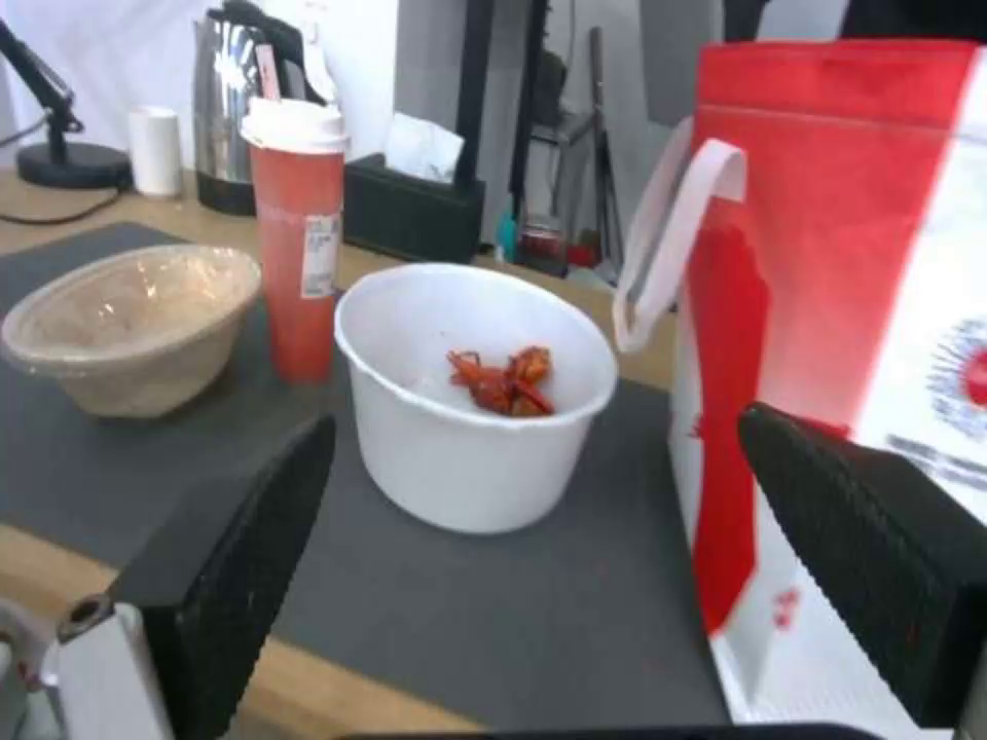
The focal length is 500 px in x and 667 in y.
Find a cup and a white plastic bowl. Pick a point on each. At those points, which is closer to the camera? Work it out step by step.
Cup: at (296, 137), depth ≈ 40.0 cm
White plastic bowl: at (471, 469), depth ≈ 34.7 cm
Comparison: 34.7 < 40.0
Answer: white plastic bowl
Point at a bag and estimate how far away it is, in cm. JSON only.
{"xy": [824, 245], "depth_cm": 24.7}
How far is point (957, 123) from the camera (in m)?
0.21
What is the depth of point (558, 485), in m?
0.40
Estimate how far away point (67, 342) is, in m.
0.40
